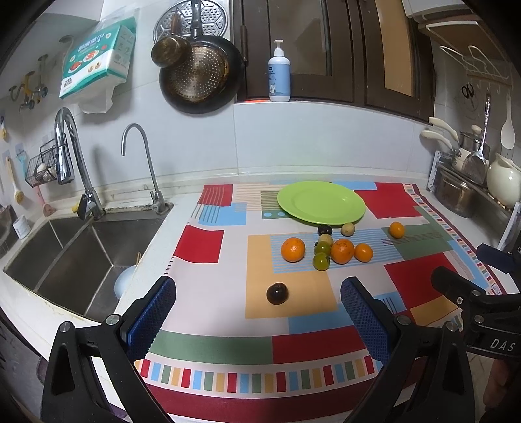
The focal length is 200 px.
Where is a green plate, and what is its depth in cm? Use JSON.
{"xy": [315, 201], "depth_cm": 48.7}
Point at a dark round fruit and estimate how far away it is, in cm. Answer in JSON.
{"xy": [277, 293], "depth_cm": 25.0}
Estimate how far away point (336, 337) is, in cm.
20.5
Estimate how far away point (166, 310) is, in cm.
9.0
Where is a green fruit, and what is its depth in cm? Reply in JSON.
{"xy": [321, 260], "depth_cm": 29.5}
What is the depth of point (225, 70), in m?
0.37
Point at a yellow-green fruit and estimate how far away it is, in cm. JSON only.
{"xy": [348, 229], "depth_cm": 36.3}
